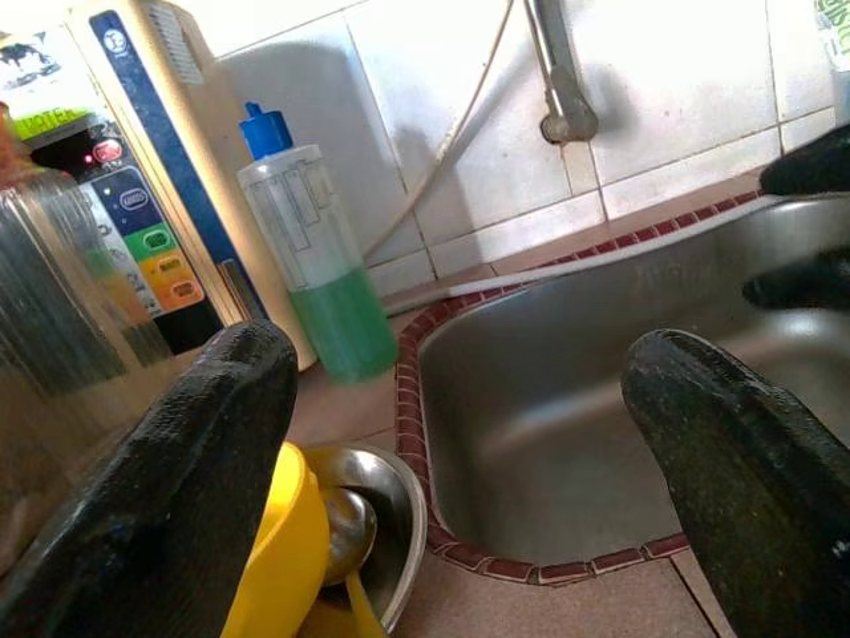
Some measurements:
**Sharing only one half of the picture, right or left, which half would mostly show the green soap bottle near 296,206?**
Left.

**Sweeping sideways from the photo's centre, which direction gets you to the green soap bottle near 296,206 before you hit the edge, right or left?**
Left.

